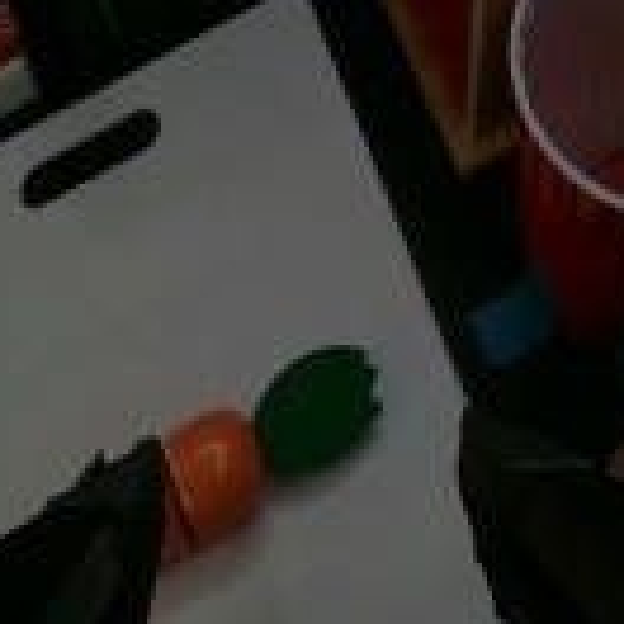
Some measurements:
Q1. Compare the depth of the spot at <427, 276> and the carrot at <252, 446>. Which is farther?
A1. Farther: the spot at <427, 276>

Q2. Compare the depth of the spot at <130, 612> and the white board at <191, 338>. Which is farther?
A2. Farther: the white board at <191, 338>

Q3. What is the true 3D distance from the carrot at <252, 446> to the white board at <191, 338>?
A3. About 7.4 cm, straight-line.

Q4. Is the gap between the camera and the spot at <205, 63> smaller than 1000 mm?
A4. yep

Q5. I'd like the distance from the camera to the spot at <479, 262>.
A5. Estimated at 34.9 cm.

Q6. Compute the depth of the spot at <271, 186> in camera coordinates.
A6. Its depth is about 38.1 cm.

